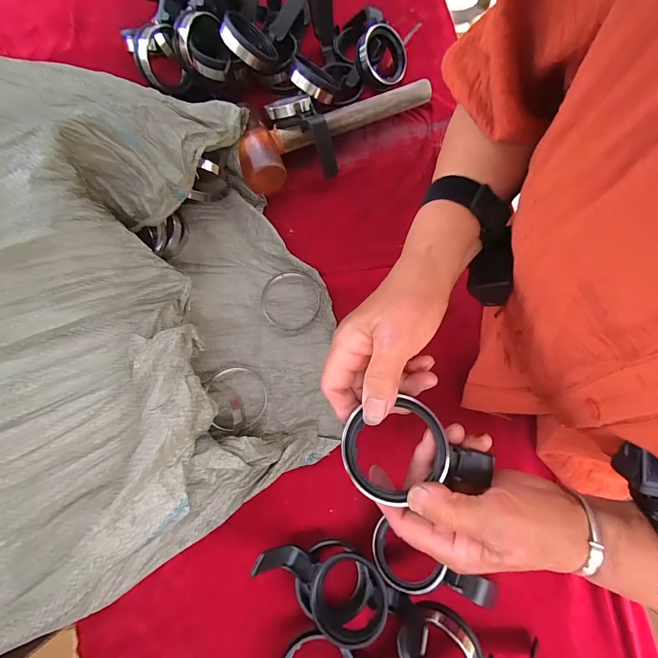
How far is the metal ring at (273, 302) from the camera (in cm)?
44.2
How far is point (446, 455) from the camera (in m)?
0.234
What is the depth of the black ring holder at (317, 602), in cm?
34.0
